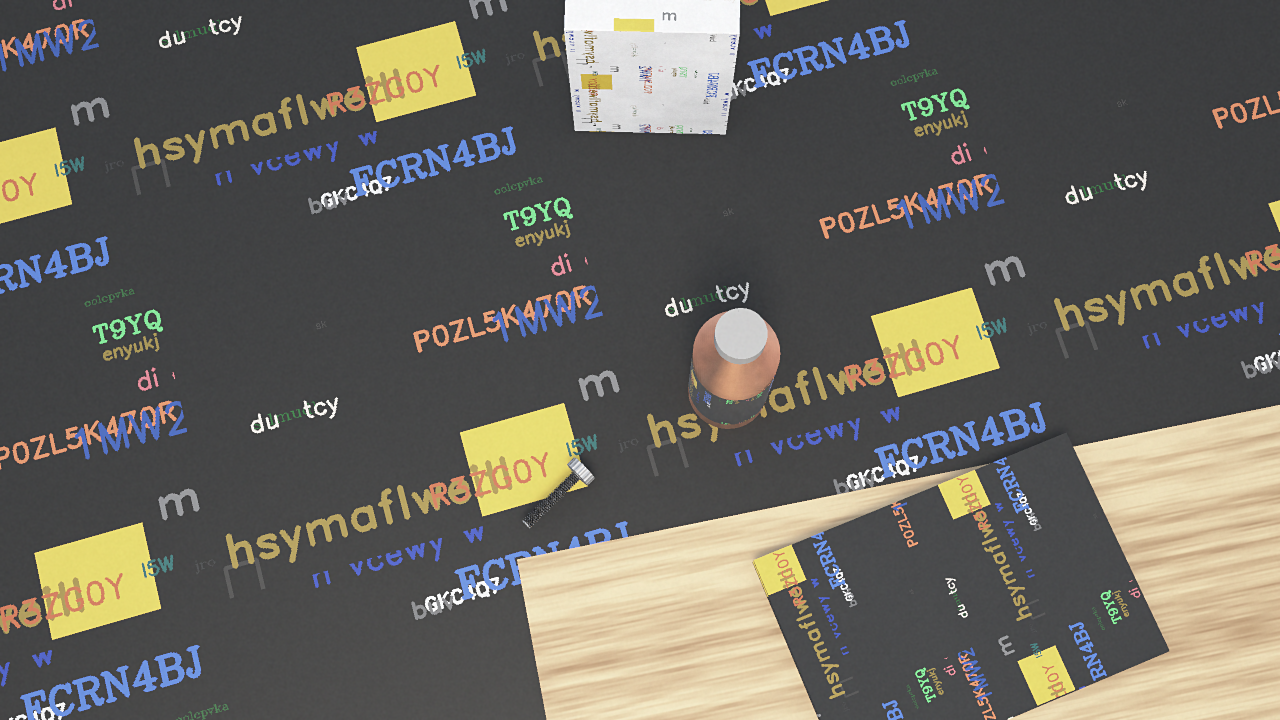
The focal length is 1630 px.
Depth to the bottle at 732,368, please.
Around 0.95 metres
How far does the camera sit from the spot at 1014,650?
Around 1.02 metres
If I'm looking through this camera, how far away is the spot at 977,639?
Around 1.03 metres
Based on this photo, what's the distance between the bolt at 561,490 and the box at 651,64?
Around 0.28 metres
How far does the camera sit from the bolt at 561,490?
Around 1.05 metres
